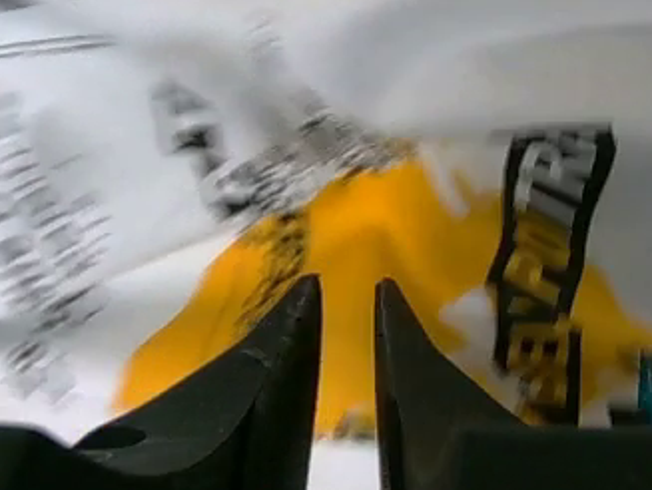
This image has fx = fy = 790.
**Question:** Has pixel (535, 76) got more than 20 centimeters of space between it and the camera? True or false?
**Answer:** false

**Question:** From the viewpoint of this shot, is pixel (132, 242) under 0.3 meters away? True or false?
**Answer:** true

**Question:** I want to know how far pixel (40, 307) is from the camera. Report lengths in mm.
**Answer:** about 201 millimeters

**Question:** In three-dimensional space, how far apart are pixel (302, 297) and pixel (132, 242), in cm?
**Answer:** about 6.9 centimeters

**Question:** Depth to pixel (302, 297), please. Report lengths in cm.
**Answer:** about 13.5 centimeters

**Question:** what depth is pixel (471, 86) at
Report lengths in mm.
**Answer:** about 154 millimeters

